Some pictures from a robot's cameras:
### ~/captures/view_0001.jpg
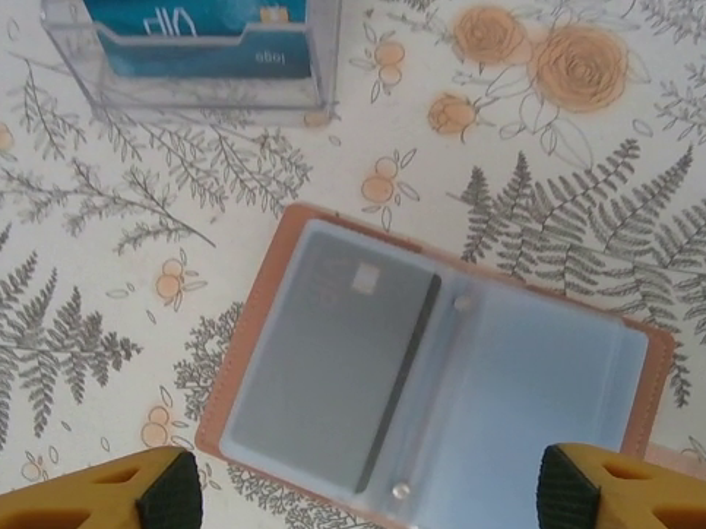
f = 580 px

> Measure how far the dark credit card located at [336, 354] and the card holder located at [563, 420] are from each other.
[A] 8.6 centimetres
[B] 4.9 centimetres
[A] 8.6 centimetres
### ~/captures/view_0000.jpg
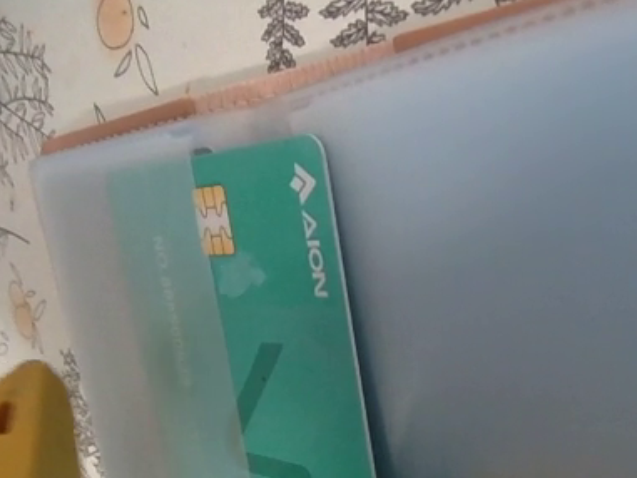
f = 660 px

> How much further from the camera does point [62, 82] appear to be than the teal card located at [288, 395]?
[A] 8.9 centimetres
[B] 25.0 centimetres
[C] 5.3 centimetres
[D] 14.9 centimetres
[C] 5.3 centimetres
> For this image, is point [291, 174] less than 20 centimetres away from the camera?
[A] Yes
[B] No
[A] Yes
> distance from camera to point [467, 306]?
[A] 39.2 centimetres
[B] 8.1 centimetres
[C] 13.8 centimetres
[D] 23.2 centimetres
[B] 8.1 centimetres
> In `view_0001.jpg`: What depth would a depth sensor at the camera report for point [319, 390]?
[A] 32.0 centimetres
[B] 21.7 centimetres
[B] 21.7 centimetres
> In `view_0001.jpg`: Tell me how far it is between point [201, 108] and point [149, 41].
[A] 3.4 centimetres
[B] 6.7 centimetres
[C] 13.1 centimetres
[A] 3.4 centimetres
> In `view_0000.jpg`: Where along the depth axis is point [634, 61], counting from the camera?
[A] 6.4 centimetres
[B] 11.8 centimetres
[A] 6.4 centimetres
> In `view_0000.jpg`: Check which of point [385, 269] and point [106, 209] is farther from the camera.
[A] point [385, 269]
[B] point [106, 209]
[B] point [106, 209]
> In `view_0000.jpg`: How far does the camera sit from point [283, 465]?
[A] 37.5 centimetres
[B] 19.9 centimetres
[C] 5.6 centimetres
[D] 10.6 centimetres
[D] 10.6 centimetres
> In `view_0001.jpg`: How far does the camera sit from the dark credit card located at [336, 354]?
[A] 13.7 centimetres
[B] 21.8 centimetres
[B] 21.8 centimetres
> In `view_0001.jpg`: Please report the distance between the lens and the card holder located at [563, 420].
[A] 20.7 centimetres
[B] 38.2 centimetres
[A] 20.7 centimetres
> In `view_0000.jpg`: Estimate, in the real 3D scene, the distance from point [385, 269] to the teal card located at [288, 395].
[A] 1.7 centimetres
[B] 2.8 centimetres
[B] 2.8 centimetres
